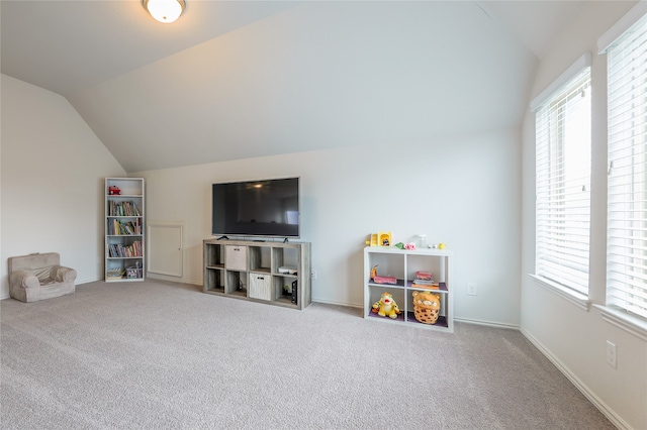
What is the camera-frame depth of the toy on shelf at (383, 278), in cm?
258.4
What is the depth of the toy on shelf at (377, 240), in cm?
271.9
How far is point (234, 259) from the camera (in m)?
3.219
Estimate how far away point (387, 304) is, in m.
2.535
